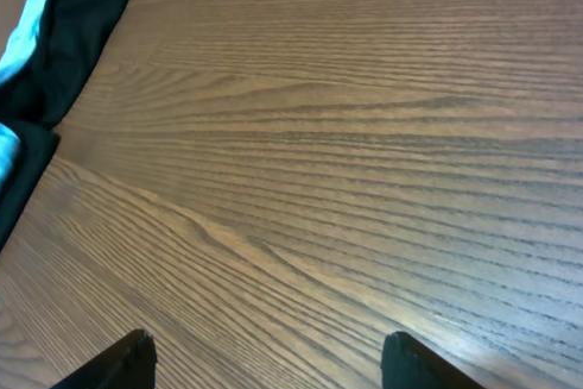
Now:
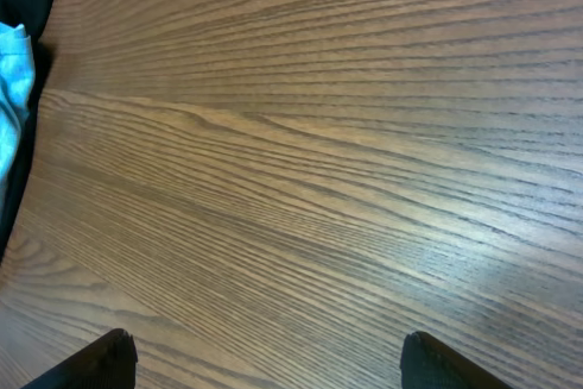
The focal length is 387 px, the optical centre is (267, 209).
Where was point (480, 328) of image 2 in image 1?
out of view
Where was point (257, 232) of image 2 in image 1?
[238, 378]
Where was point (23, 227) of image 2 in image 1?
[0, 297]
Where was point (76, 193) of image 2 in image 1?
[62, 275]
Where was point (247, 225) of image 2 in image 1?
[229, 366]
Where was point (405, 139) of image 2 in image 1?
[420, 314]
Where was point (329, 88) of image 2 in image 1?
[342, 233]
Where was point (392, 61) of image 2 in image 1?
[414, 220]
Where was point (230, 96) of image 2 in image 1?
[238, 215]
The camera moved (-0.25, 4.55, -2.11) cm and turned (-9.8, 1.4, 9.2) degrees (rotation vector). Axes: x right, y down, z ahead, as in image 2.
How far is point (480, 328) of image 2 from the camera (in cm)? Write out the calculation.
Same point in image 1: out of view, so can't triangulate
Depth: about 18.5 cm
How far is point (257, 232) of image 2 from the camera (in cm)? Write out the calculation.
Same point in image 1: (238, 378)
Lens distortion: small
Without the rotation = (238, 378) rotated by (9.8, -1.4, -9.2) degrees = (251, 307)
Disparity in y = 307 - 232 = 75 px
Pixels from centre = 307 - 209 = 98 px
Depth = (focal length * move down - pixels from centre * move ahead) / disparity = (387 * 4.55 - 98 * (-2.11)) / 75 = (1760.85 - (-206.78)) / 75 = 1967.63 / 75 = 26.2 cm
